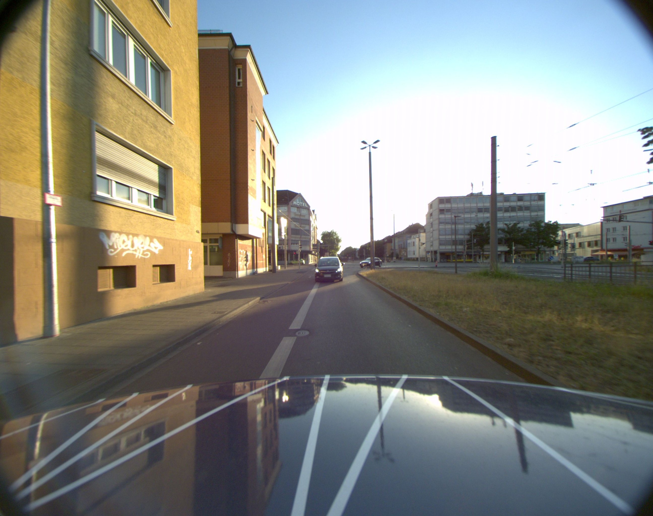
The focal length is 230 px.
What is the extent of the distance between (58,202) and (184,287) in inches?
175

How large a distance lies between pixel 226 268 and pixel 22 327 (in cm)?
1312

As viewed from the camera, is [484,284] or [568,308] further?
[484,284]

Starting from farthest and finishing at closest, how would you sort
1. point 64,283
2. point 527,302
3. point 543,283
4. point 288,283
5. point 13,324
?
point 288,283
point 543,283
point 527,302
point 64,283
point 13,324

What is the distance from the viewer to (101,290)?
5692mm

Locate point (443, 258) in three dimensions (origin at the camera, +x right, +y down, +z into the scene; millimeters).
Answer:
(36170, -620, 71551)

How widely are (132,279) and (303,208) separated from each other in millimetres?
62981

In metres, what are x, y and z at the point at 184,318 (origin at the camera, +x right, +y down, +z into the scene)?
(-3.89, 1.56, 6.22)

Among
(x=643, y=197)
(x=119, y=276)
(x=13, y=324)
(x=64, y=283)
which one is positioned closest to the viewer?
(x=13, y=324)

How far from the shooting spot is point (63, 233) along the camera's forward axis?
4.70 meters

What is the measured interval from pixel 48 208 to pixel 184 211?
4640 millimetres

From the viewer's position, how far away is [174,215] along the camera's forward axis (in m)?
8.18

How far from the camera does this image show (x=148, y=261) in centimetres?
687

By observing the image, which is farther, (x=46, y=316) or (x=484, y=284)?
(x=484, y=284)

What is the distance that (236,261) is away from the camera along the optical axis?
17.1 m

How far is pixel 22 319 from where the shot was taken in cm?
405

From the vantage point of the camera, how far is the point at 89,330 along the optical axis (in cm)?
504

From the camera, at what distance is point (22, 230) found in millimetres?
4069

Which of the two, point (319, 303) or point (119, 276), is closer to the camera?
point (119, 276)

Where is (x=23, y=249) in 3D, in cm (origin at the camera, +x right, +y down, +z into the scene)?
(-543, -21, 409)

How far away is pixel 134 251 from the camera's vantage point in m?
6.39

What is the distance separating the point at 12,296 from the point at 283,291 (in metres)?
8.66

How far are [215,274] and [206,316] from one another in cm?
1198
